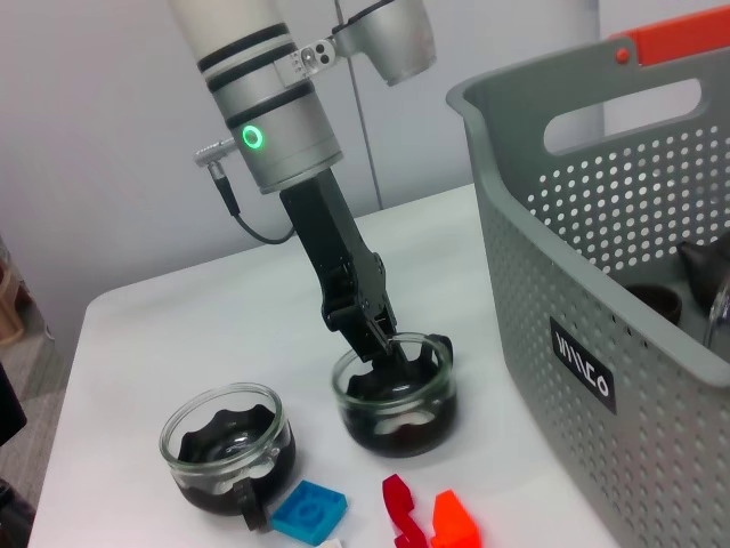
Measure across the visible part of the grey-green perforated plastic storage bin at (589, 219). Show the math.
True size ≈ 26.8 cm
Edges: (588, 47), (588, 499)
Size in the image = 499 - 47 = 452 px
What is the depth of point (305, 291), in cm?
64.1
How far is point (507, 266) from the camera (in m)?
0.379
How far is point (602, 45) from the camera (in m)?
0.433
